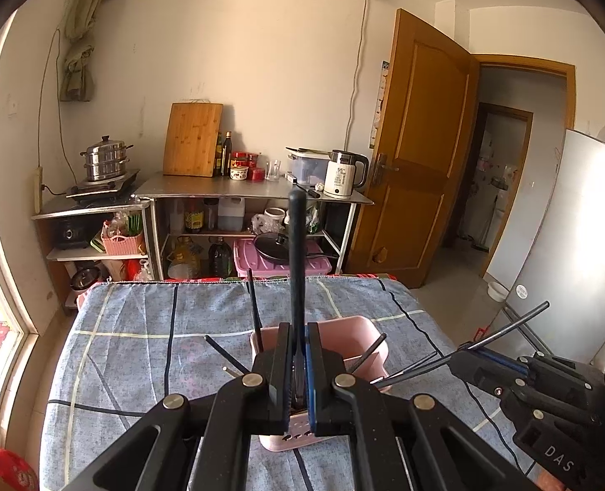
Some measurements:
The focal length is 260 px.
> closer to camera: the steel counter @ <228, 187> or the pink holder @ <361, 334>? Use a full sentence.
Weighing the steel counter @ <228, 187> against the pink holder @ <361, 334> for camera distance, the nearer is the pink holder.
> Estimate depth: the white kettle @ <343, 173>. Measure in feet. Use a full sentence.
In this image, the depth of the white kettle @ <343, 173> is roughly 4.0 feet.
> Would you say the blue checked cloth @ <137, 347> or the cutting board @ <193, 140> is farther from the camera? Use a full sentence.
Measured from the camera, the farther of the blue checked cloth @ <137, 347> and the cutting board @ <193, 140> is the cutting board.
